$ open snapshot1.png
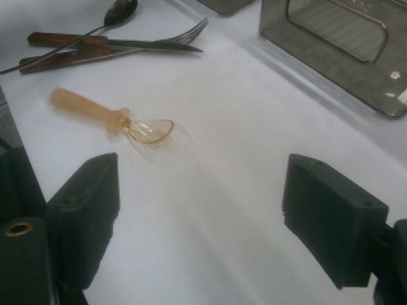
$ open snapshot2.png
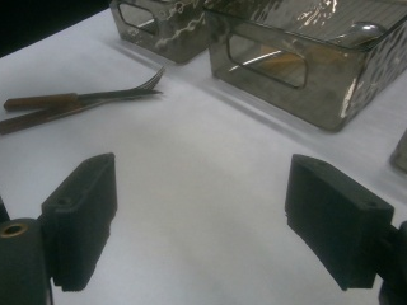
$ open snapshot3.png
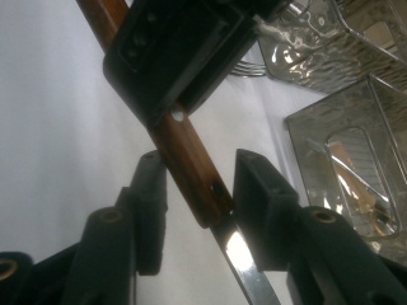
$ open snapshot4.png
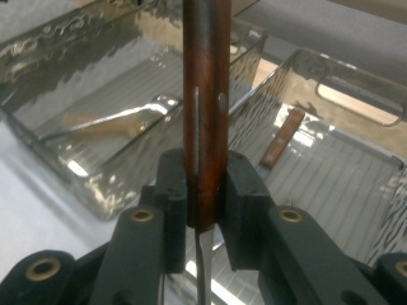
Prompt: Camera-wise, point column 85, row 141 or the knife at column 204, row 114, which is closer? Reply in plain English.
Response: The knife at column 204, row 114 is closer.

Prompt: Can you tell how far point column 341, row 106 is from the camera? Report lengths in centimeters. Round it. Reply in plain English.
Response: I'd say 32 centimeters.

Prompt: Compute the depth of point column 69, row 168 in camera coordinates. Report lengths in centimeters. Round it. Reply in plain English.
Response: Looks like 18 centimeters.

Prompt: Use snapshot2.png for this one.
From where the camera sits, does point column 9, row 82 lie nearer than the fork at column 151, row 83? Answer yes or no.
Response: no

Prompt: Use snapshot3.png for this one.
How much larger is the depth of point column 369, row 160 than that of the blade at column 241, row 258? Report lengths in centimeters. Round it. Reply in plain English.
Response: Close to 14 centimeters.

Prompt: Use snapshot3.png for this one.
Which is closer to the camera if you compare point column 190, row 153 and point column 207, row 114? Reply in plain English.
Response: Point column 190, row 153 is nearer.

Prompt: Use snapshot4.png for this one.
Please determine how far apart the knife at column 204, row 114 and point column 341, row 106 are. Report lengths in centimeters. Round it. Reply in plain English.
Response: Best guess: 28 centimeters.

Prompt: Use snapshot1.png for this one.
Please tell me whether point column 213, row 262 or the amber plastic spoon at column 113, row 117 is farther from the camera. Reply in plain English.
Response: Looks like the amber plastic spoon at column 113, row 117.

